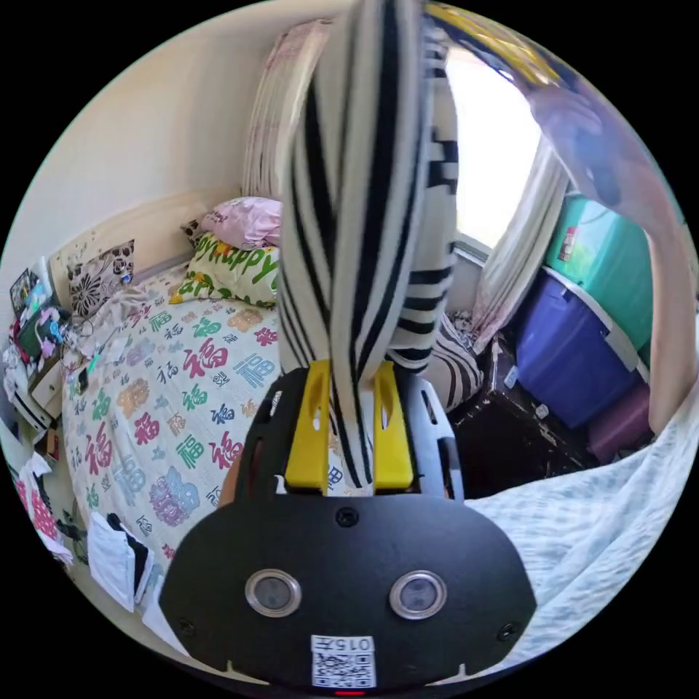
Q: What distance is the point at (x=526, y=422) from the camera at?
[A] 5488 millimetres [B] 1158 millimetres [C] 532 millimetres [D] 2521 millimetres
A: C
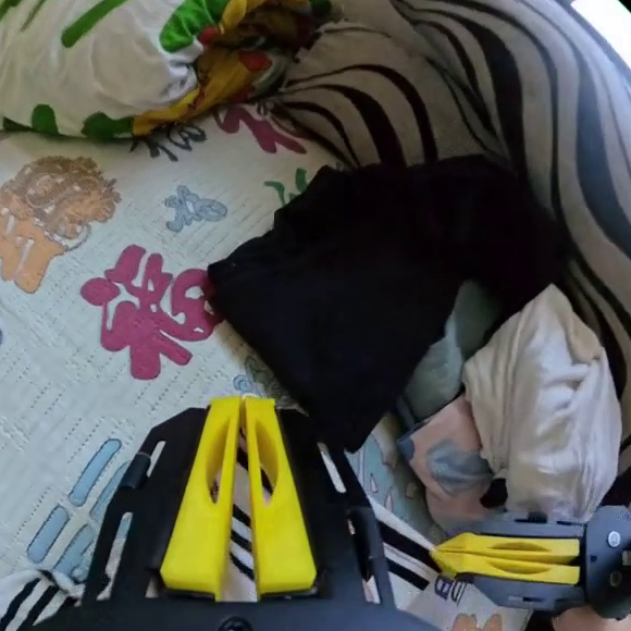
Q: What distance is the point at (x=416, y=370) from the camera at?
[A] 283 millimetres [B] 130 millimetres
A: A
